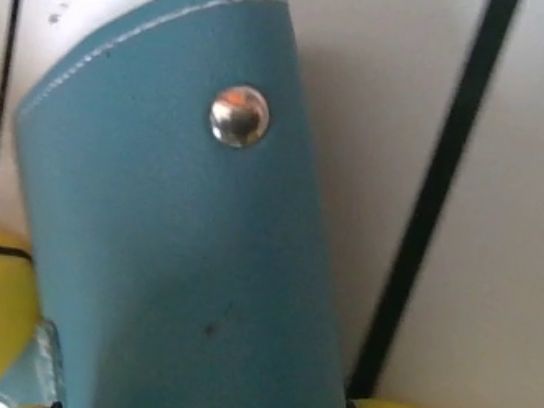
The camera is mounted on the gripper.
Prompt: Check: the point seen at (189, 292) nearer than 130 mm to camera? Yes or no?
Response: Yes

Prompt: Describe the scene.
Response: A blue, leather-like item with pale stitching along its curved top edge and a shiny round metal snap fills much of the view. It lies on a pale surface crossed by dark lines. Bits of yellow show at the left and bottom edges.

Prompt: depth of the round metal snap stud seen at (238, 115)
Response: Depth: 75 mm.

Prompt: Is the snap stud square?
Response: No, the snap stud is round.

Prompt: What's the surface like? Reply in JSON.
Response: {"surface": "pale, off-white", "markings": "dark lines"}

Prompt: Depth to point (269, 287), please.
Response: The camera is 78 mm from point (269, 287).

